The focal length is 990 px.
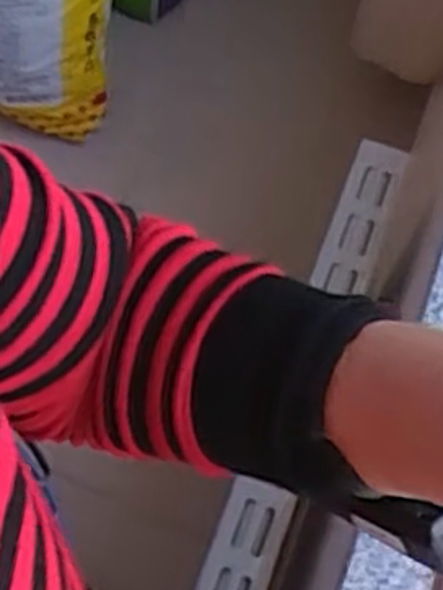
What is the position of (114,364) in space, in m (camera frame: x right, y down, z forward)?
(-0.044, 0.028, 0.416)

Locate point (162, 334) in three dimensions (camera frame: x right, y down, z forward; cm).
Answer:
(-2.4, 1.5, 39.3)

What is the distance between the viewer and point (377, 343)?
0.355m

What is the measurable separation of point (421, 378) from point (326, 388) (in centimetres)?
3.5

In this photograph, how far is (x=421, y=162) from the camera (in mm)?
1622

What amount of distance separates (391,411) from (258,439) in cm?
5.6

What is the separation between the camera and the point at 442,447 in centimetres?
32.3

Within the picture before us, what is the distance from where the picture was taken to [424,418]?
32.9 centimetres

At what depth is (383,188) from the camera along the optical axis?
3.775 ft

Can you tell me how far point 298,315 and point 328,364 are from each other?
27 millimetres

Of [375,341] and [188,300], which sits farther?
[188,300]

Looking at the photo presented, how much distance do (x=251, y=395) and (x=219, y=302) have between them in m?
0.041

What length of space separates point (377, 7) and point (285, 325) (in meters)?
1.458

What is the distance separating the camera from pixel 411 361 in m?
0.345

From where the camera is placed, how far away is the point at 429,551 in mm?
388

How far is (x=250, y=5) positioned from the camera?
1.863 meters

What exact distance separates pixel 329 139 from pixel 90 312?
157.5cm

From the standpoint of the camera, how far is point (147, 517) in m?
1.331

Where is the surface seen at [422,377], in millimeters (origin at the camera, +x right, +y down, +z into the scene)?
(66, 26, 337)
